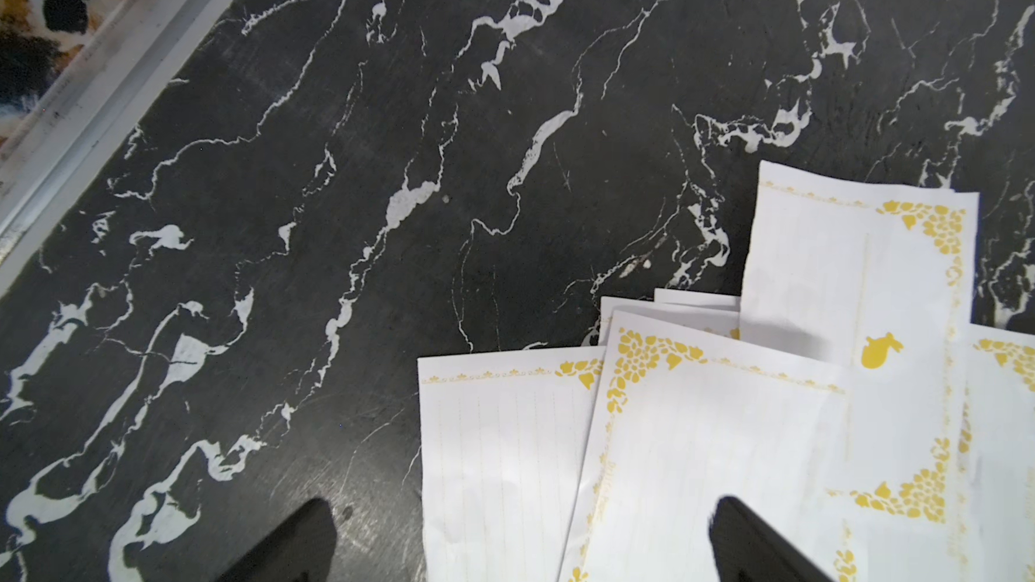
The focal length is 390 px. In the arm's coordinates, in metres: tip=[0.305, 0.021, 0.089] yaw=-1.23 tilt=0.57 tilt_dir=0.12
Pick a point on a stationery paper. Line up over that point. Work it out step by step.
Stationery paper: at (507, 406)
Where the gripper would land: (500, 437)
Gap right in the picture ≈ 0.003 m
Gap up in the picture ≈ 0.013 m
Picture right, in the arm's axes = (cos(yaw), sin(yaw)) = (cos(-1.23), sin(-1.23)) = (0.334, -0.942)
Picture up, in the arm's axes = (-sin(yaw), cos(yaw)) = (0.942, 0.334)
Move = gap right × picture right + gap up × picture up = 0.003 × (0.334, -0.942) + 0.013 × (0.942, 0.334) = (0.013, 0.002) m
New position = tip + move = (0.305, 0.021) + (0.013, 0.002) = (0.318, 0.023) m
Distance to move = √(0.013² + 0.002²) = 0.013 m
Lined up to begin with (within 0.02 m)? 0.013 < 0.02, so yes
